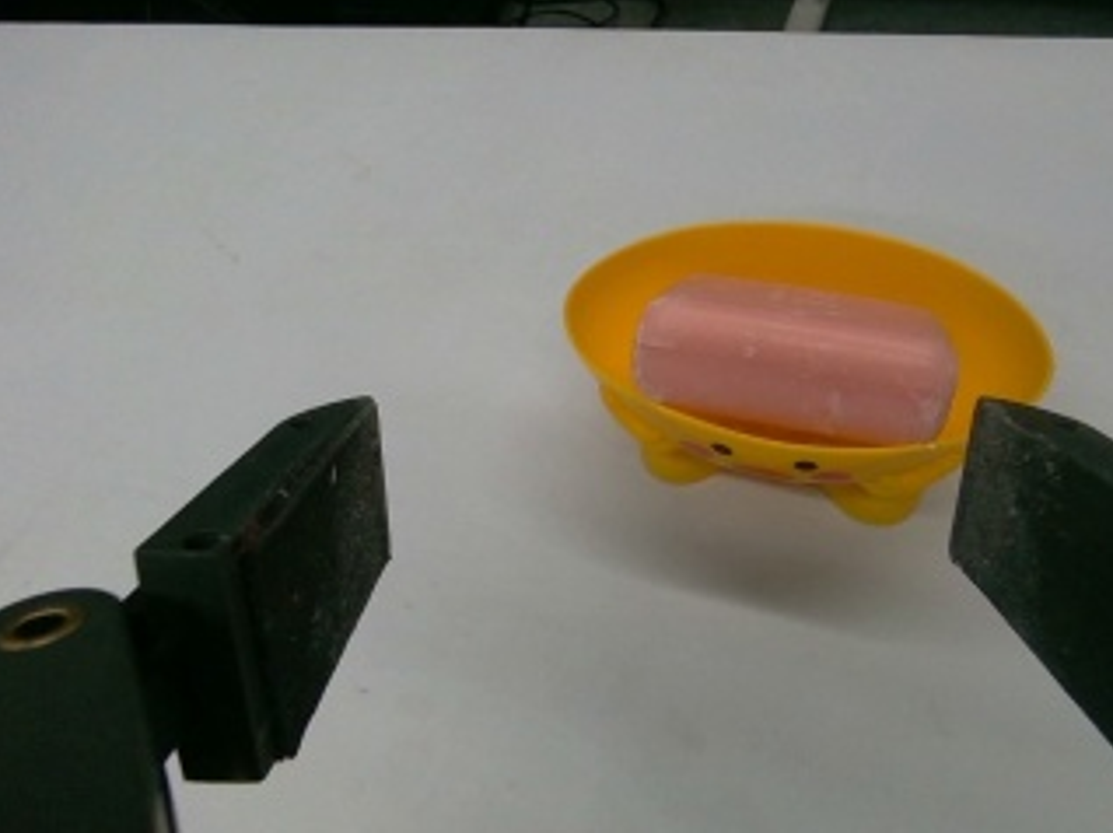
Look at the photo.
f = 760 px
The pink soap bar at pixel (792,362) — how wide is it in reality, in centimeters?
I'd estimate 3.8 cm.
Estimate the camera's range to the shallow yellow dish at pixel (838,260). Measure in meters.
Maybe 0.222 m.
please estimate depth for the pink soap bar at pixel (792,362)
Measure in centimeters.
Roughly 17.9 cm from the viewpoint.
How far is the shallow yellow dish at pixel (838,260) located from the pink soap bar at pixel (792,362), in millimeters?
roughly 59 mm
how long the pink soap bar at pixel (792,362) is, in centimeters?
Around 7.5 cm long.
